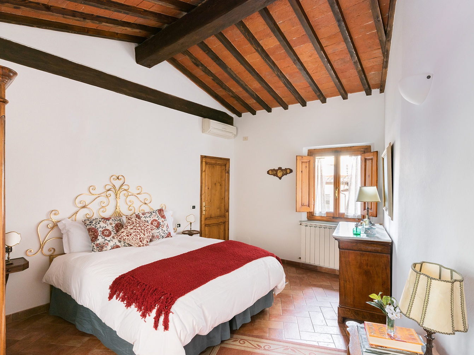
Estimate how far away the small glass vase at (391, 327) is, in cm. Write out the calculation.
Edges: (390, 318), (390, 337)
Actual span ≈ 10.7 cm
Span in the image = 337 - 318 = 19 px
Focal length ≈ 270 px
Distance from the camera = focal length · actual span / span in the image = 270 · 10.7 / 19 = 152.1 cm
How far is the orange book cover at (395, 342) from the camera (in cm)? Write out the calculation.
Edges: (366, 333), (422, 342)
Actual span ≈ 29.3 cm
Span in the image = √((422 - 366)² + (342 - 333)²) = 57 px
Distance from the camera = focal length · actual span / span in the image = 270 · 29.3 / 57 = 138.8 cm
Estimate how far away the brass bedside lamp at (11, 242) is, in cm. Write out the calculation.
Edges: (11, 231), (11, 263)
Actual span ≈ 29.8 cm
Span in the image = 263 - 231 = 32 px
Distance from the camera = focal length · actual span / span in the image = 270 · 29.8 / 32 = 251.4 cm
